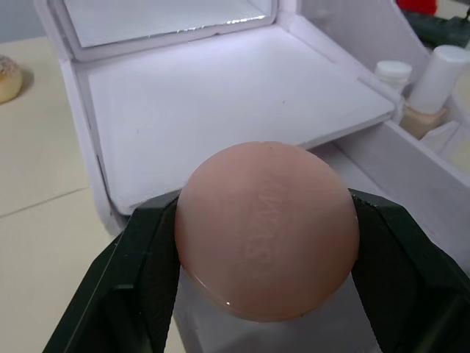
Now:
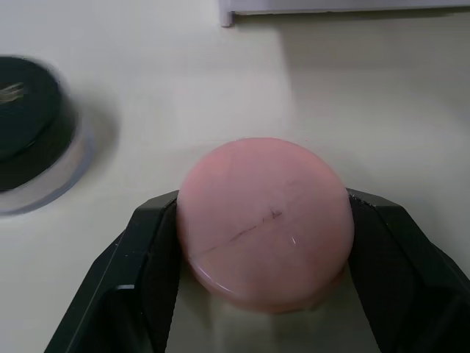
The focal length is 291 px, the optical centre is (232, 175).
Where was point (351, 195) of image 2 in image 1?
on the gripper
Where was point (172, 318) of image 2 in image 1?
on the gripper
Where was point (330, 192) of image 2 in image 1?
moved
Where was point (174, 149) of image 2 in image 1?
out of view
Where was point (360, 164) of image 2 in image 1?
out of view
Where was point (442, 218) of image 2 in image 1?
out of view
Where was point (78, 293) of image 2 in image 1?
on the gripper
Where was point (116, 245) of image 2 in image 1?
on the gripper
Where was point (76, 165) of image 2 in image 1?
out of view
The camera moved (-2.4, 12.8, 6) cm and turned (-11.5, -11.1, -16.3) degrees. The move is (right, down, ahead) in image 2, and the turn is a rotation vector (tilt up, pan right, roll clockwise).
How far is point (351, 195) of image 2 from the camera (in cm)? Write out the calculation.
Match in image 1: it moves with the camera, so can't triangulate
Estimated depth ≈ 8.7 cm
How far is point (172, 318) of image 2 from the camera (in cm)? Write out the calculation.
Match in image 1: it moves with the camera, so can't triangulate
Estimated depth ≈ 8.2 cm
